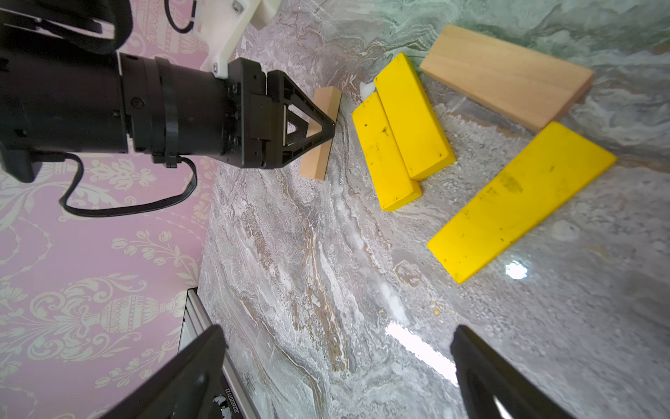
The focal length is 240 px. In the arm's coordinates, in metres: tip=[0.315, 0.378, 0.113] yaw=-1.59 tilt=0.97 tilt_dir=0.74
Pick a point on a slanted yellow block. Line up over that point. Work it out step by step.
Slanted yellow block: at (396, 188)
Going straight down, the gripper lands at: (436, 303)
Gap right in the image ~ -0.018 m
Gap up in the image ~ 0.077 m
Image right, in the arm's axes = (cos(yaw), sin(yaw)) = (cos(-1.59), sin(-1.59)) = (-0.019, -1.000)
Image up, in the arm's axes = (-sin(yaw), cos(yaw)) = (1.000, -0.019)
Move = gap right * image right + gap up * image up = -0.018 * (-0.019, -1.000) + 0.077 * (1.000, -0.019) = (0.077, 0.017) m
Goal = tip + move = (0.315, 0.378) + (0.077, 0.017) = (0.392, 0.395) m
Length of the move = sqrt(0.077**2 + 0.017**2) = 0.079 m
Already lined up (within 0.02 m)? 0.079 >= 0.02, so no
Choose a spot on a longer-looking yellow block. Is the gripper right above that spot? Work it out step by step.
Longer-looking yellow block: at (559, 163)
Going straight down, the gripper lands at: (436, 303)
Gap right in the image ~ 0.071 m
Gap up in the image ~ 0.073 m
Image right, in the arm's axes = (cos(yaw), sin(yaw)) = (cos(-1.59), sin(-1.59)) = (-0.019, -1.000)
Image up, in the arm's axes = (-sin(yaw), cos(yaw)) = (1.000, -0.019)
Move = gap right * image right + gap up * image up = 0.071 * (-0.019, -1.000) + 0.073 * (1.000, -0.019) = (0.072, -0.072) m
Goal = tip + move = (0.315, 0.378) + (0.072, -0.072) = (0.387, 0.306) m
Length of the move = sqrt(0.072**2 + (-0.072)**2) = 0.102 m
Lined up (within 0.02 m)? 0.102 >= 0.02, so no
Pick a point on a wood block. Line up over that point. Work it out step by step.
Wood block: at (529, 85)
Going straight down, the gripper lands at: (436, 303)
Gap right in the image ~ 0.064 m
Gap up in the image ~ 0.115 m
Image right, in the arm's axes = (cos(yaw), sin(yaw)) = (cos(-1.59), sin(-1.59)) = (-0.019, -1.000)
Image up, in the arm's axes = (-sin(yaw), cos(yaw)) = (1.000, -0.019)
Move = gap right * image right + gap up * image up = 0.064 * (-0.019, -1.000) + 0.115 * (1.000, -0.019) = (0.114, -0.066) m
Goal = tip + move = (0.315, 0.378) + (0.114, -0.066) = (0.429, 0.312) m
Length of the move = sqrt(0.114**2 + (-0.066)**2) = 0.132 m
Already lined up (within 0.02 m)? 0.132 >= 0.02, so no
